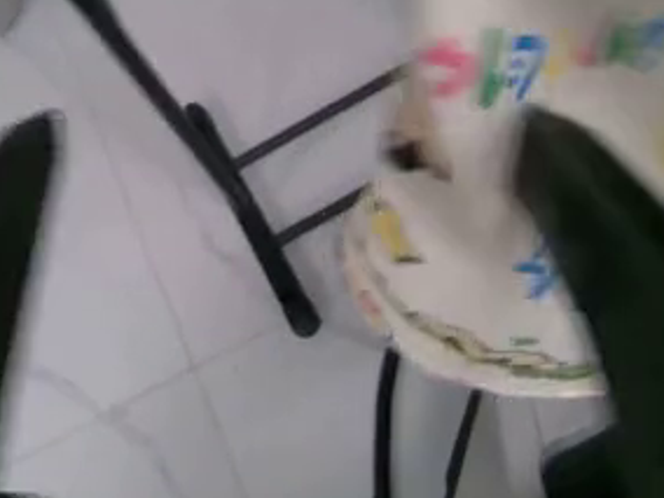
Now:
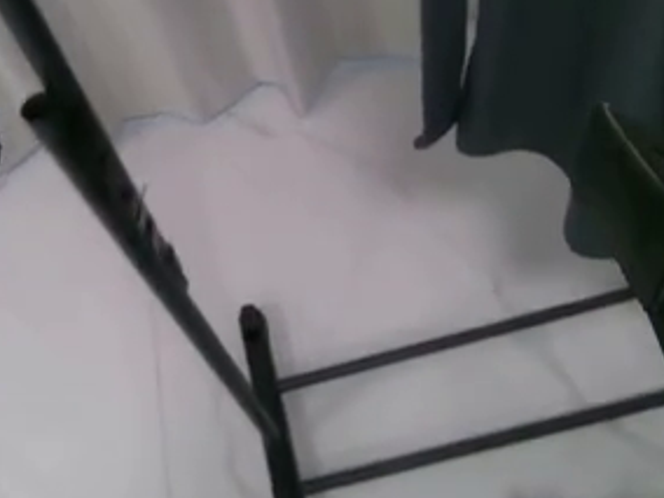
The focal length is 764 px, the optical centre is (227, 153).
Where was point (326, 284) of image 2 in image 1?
[256, 69]
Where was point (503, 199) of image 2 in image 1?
out of view
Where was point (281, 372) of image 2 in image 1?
[234, 152]
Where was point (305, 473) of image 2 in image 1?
[276, 228]
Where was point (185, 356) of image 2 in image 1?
[144, 166]
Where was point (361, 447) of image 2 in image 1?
[320, 193]
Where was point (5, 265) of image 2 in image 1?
out of view
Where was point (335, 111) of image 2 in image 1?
out of view
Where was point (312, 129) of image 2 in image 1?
out of view
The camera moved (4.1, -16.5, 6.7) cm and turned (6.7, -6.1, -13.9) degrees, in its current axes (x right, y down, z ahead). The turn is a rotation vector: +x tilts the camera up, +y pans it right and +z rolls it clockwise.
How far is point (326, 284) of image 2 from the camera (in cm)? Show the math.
In image 1: (256, 69)
Lens distortion: small
Corrected for the turn = (256, 69) rotated by (-6.7, 6.1, 13.9) degrees = (346, 177)
Disparity in y = 177 - 284 = -107 px
Pixels from centre = 177 - 153 = 24 px
Depth = (focal length * move down - pixels from centre * move ahead) / disparity = (764 * (-16.5) - 24 * 6.7) / (-107) = (-12606 - 160.8) / (-107) = -12766.8 / (-107) = 119.3 cm
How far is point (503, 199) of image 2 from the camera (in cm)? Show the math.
In image 1: out of view, so can't triangulate
Depth: about 118.3 cm
